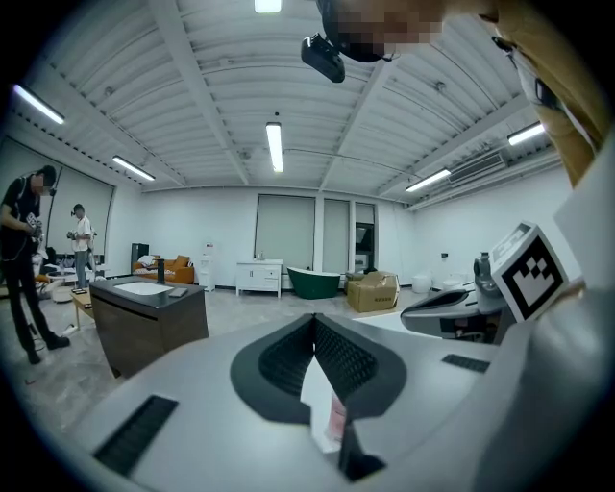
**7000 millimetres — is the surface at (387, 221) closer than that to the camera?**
yes

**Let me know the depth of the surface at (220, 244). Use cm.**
314.5 centimetres

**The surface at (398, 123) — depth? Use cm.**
153.6 centimetres

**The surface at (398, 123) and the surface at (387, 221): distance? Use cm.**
281.6 centimetres

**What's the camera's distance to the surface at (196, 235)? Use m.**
3.036 metres

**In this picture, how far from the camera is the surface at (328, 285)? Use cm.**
302.2 centimetres

